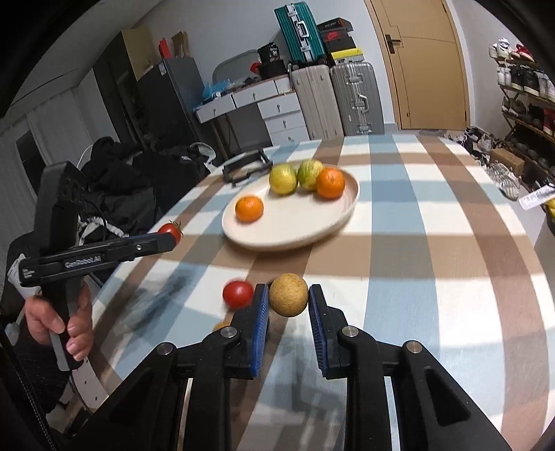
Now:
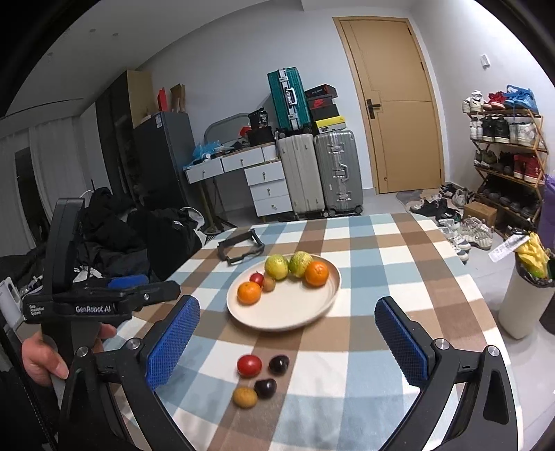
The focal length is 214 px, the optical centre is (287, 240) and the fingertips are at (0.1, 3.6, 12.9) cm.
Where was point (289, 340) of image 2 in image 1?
[294, 261]
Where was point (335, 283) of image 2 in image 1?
[353, 195]
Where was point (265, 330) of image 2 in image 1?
[264, 249]
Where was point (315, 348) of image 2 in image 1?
[325, 271]
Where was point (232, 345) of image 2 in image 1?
[225, 270]
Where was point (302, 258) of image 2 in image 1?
[312, 165]
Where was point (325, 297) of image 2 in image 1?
[340, 209]
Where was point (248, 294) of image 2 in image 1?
[248, 209]
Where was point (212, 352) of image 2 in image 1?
[202, 281]
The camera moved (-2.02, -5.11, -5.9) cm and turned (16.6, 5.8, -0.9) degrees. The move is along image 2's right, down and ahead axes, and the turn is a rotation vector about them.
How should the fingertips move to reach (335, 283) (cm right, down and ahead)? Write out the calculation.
Match in image 1: (353, 195)
Lens distortion: too large to triangulate
Estimated depth ≈ 34.5 cm
Right of the camera ≈ 8.0 cm
Down from the camera ≈ 7.3 cm
From the fingertips = (right, down, depth) - fingertips = (8.0, 7.3, 34.5) - (0.1, 3.6, 12.9) = (7.9, 3.7, 21.6) cm
Between the fingers? no
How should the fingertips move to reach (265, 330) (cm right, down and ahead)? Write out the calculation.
Match in image 1: (264, 249)
Lens distortion: small
With the camera's turn undone = (264, 249) rotated by (-16.6, -5.8, 0.9) degrees = (239, 314)
Disparity in x = 239 - 265 = -26 px
Pixels from centre = 239 - 287 = -48 px
Depth = (focal length · move right - pixels from centre · move ahead) / disparity = (214 · (-2.02) - (-48) · (-5.9)) / (-26) = (-432.28 - 283.2) / (-26) = -715.48 / (-26) = 27.5 cm
Right of the camera ≈ -3.1 cm
Down from the camera ≈ 12.4 cm
From the fingertips = (right, down, depth) - fingertips = (-3.1, 12.4, 27.5) - (0.1, 3.6, 12.9) = (-3.2, 8.8, 14.6) cm
Between the fingers? no
